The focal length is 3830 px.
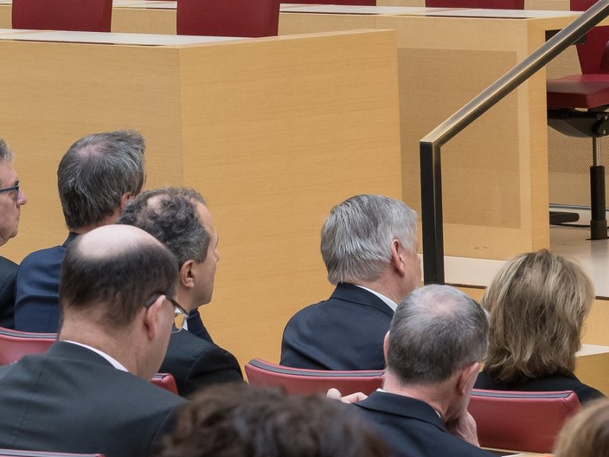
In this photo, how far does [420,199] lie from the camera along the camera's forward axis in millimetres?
14647

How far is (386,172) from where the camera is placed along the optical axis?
14.3 m

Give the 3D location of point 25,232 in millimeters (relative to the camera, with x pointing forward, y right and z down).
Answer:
(13894, -1012, 14)

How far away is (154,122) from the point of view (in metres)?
13.1

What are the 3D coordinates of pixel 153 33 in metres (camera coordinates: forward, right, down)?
(15.77, -0.62, -0.80)

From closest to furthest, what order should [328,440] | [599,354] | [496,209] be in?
[328,440]
[599,354]
[496,209]

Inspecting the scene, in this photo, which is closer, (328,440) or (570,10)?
(328,440)

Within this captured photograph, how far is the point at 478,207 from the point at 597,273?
2.33 feet

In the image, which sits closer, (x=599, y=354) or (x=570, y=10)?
(x=599, y=354)

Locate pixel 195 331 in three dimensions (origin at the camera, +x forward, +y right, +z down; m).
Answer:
(9.74, -0.28, 0.26)

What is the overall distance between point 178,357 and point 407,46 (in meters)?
7.70

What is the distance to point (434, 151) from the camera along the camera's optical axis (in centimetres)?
1348

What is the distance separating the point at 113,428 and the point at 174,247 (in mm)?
2811

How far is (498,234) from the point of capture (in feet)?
48.6

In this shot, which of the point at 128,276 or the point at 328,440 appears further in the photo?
the point at 128,276

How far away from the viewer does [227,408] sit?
3415 mm

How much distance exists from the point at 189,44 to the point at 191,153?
1.34 ft

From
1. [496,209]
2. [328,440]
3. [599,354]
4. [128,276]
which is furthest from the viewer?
[496,209]

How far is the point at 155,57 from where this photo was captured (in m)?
13.0

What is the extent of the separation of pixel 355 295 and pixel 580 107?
285 inches

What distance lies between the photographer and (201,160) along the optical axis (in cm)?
1301

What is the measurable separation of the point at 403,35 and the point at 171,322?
8.60m

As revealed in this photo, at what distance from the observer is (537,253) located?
7736 millimetres
